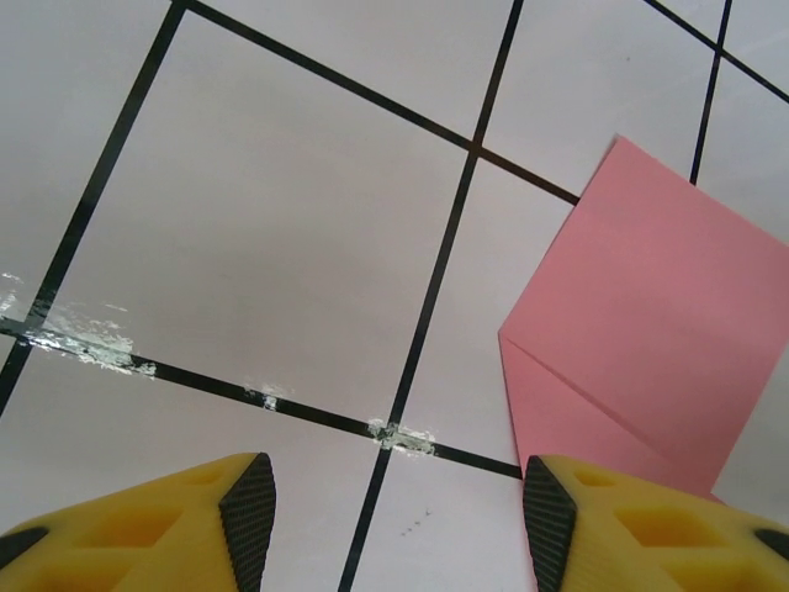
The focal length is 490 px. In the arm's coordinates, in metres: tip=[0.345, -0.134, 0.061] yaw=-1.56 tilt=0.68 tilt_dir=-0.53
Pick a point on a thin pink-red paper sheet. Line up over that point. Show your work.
Thin pink-red paper sheet: pixel (645, 333)
Going straight down, the gripper lands at: (328, 433)
Error right in the image ≈ 0.124 m
Error up in the image ≈ 0.030 m
Image right, in the arm's axes = (cos(yaw), sin(yaw)) = (cos(-1.56), sin(-1.56)) = (0.011, -1.000)
Image up, in the arm's axes = (-sin(yaw), cos(yaw)) = (1.000, 0.011)
Move = error right * image right + error up * image up = 0.124 * (0.011, -1.000) + 0.030 * (1.000, 0.011) = (0.031, -0.124) m
New position = tip + move = (0.345, -0.134) + (0.031, -0.124) = (0.376, -0.258) m
Length of the move = sqrt(0.031^2 + (-0.124)^2) = 0.128 m
Already lined up (within 0.02 m)? 0.128 >= 0.02, so no
